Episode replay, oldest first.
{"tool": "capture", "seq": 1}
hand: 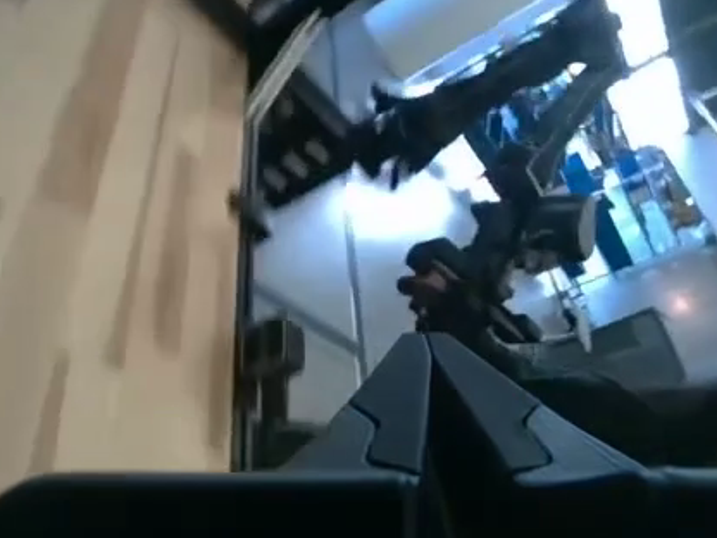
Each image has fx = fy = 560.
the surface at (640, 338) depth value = 279 centimeters
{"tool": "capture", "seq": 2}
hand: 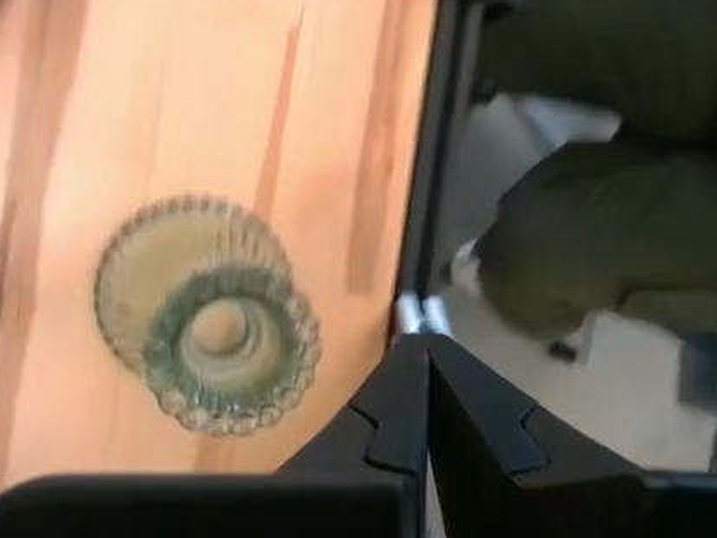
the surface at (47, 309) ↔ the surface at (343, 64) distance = 14 centimeters
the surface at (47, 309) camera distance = 20 centimeters
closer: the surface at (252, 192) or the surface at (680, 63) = The surface at (252, 192)
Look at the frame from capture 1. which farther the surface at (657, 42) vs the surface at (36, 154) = The surface at (657, 42)
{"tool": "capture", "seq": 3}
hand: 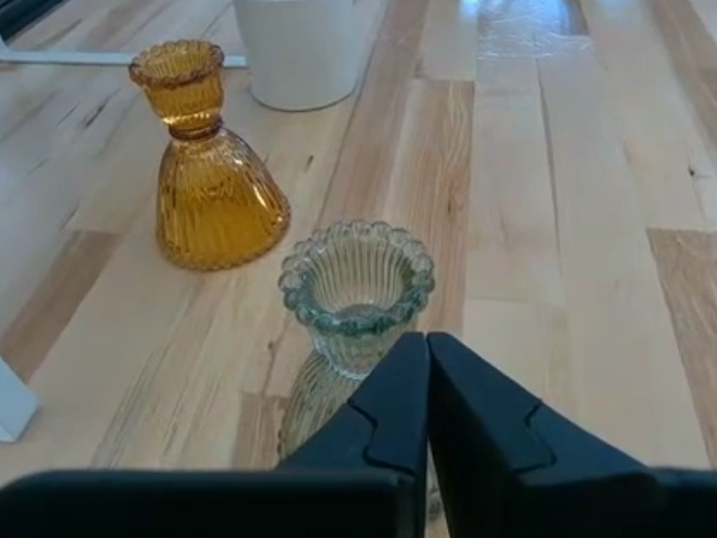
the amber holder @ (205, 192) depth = 27 centimeters
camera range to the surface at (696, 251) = 27 centimeters
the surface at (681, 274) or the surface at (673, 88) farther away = The surface at (673, 88)
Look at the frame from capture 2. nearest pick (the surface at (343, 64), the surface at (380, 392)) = The surface at (380, 392)
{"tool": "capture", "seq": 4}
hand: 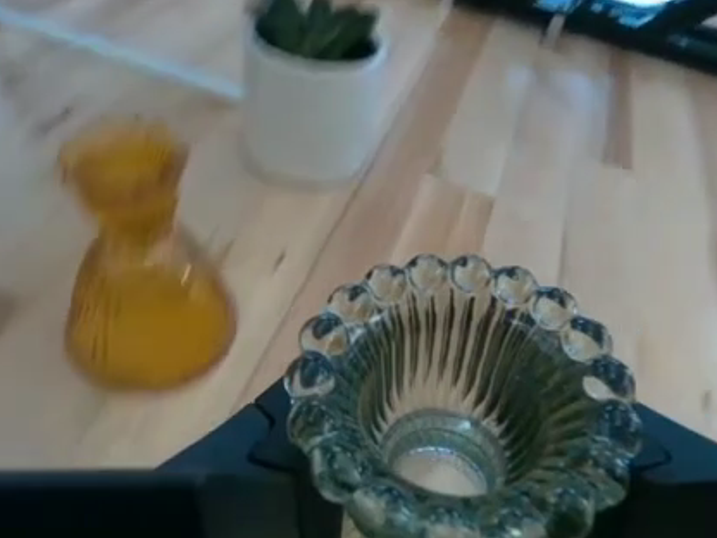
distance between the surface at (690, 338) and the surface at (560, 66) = 31 centimeters
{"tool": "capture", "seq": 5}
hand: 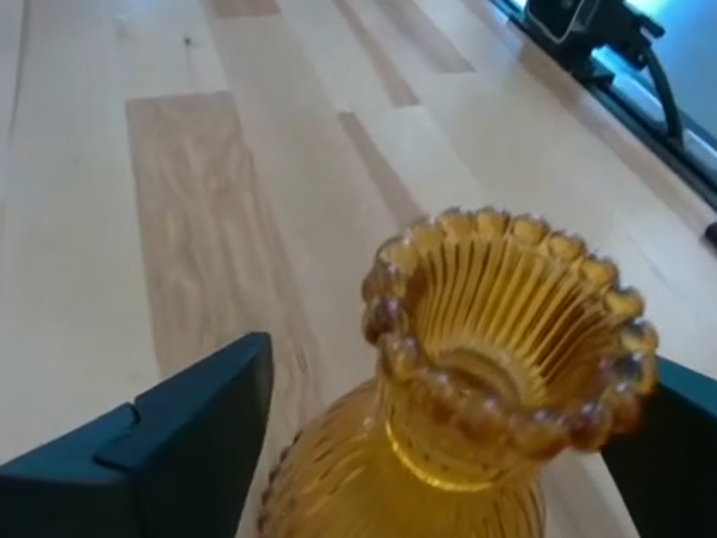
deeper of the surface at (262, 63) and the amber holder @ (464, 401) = The surface at (262, 63)
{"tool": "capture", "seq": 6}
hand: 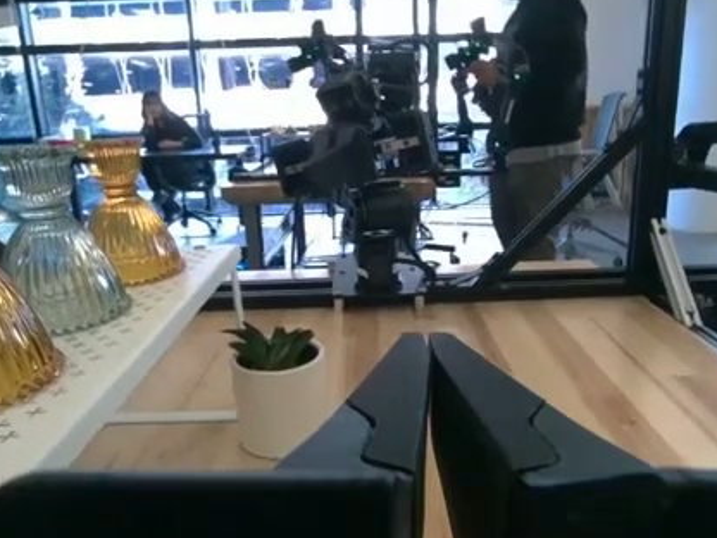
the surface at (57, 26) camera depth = 393 centimeters
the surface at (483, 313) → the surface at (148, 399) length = 43 centimeters
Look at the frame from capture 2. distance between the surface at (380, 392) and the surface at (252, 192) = 15 centimeters
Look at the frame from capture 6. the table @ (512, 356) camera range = 61 centimeters
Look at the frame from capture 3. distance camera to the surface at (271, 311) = 26 centimeters
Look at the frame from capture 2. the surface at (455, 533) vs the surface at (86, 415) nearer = The surface at (455, 533)
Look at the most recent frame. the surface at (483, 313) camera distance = 75 centimeters
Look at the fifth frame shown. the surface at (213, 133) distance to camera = 25 centimeters
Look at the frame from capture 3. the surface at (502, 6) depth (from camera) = 50 centimeters
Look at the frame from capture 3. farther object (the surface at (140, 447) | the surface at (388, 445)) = The surface at (140, 447)
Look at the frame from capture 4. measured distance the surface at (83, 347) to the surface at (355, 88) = 18 centimeters
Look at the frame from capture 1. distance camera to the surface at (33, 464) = 30 centimeters
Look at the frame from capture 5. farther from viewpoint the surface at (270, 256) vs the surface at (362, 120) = The surface at (362, 120)
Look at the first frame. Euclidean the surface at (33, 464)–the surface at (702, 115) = 460 centimeters
